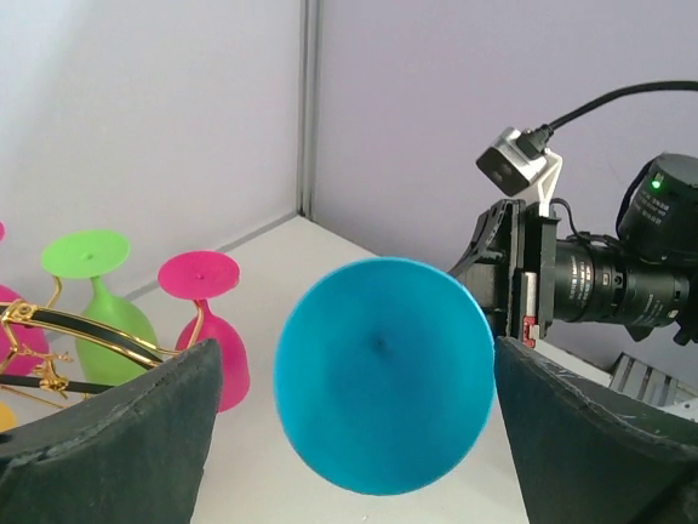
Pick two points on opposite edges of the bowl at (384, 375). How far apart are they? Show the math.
Physical size ≈ 8.4 cm
Edge pixels: (384, 257), (384, 495)
Apparent size = 495 - 257 = 238 px
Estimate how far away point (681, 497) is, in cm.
6.2
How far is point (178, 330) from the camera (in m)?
0.754
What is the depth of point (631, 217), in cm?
31.4
